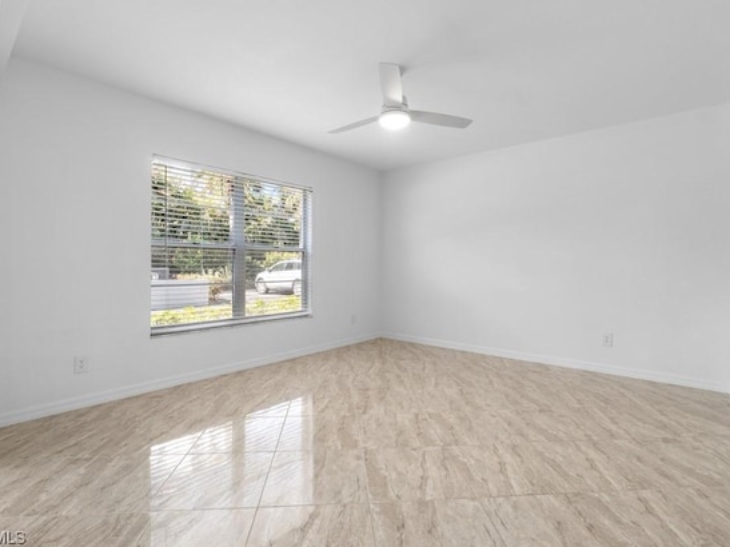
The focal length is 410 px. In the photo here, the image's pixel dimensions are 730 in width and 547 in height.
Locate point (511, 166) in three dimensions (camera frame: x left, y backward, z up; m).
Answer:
(-1.69, -4.69, 1.24)

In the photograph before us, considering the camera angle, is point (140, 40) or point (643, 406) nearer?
point (140, 40)

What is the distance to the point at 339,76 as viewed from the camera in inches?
115

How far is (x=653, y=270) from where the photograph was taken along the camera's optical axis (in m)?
3.84

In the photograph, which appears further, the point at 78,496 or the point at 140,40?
the point at 140,40

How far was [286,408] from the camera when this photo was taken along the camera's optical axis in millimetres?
3030

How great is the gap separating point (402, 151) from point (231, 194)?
2.08m

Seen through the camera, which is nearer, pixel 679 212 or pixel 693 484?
pixel 693 484

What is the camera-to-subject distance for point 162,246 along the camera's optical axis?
3492 millimetres

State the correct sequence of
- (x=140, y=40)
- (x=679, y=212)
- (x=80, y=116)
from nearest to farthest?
1. (x=140, y=40)
2. (x=80, y=116)
3. (x=679, y=212)

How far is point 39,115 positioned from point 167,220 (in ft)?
3.66

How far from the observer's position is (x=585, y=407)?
10.2 ft

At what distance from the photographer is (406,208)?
5630 millimetres

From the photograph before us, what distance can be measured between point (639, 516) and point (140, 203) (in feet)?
12.3

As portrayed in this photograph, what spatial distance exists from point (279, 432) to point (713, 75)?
13.0ft

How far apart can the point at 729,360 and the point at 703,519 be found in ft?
7.96

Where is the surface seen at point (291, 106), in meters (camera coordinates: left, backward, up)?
(0.63, -3.47, 1.44)

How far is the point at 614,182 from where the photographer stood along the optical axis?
13.2 feet

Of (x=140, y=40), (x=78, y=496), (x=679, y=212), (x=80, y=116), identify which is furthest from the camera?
(x=679, y=212)

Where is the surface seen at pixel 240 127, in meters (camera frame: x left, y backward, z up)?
(1.24, -4.02, 1.46)

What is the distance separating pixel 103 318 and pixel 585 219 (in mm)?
4509

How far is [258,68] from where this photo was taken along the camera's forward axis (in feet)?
9.22

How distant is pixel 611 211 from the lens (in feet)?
13.3
